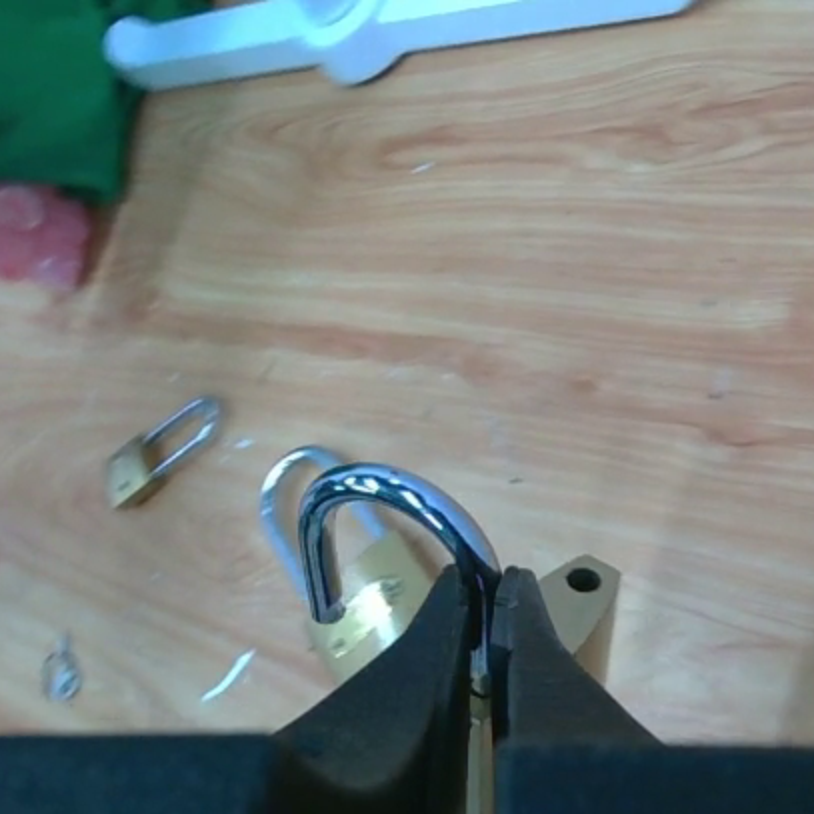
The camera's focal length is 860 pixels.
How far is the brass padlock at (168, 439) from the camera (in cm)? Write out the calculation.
Real size ≈ 7.1 cm
Opposite edges: (109, 497), (211, 399)
Apparent size = √((211 - 109)² + (497 - 399)²) = 141 px
Distance = focal length · real size / apparent size = 860 · 7.1 / 141 = 43.3 cm
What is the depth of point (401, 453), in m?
0.357
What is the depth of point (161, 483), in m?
0.425
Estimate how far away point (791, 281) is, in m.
0.292
